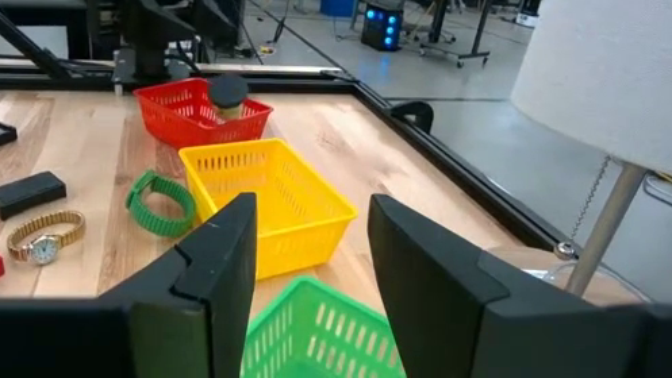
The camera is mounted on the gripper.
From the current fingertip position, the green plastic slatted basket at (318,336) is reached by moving 0.7 in right, 6.4 in down and 4.8 in forward.
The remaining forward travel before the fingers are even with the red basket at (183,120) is 14.8 in.
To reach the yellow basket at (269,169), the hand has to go left.
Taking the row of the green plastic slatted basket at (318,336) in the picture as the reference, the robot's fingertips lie above it.
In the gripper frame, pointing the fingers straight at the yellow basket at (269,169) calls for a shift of 0.6 in left and 5.5 in down.
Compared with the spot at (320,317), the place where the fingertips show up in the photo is higher.
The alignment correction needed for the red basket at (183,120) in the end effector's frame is 4.4 in left and 3.9 in down.
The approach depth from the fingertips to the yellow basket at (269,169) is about 13.2 in.
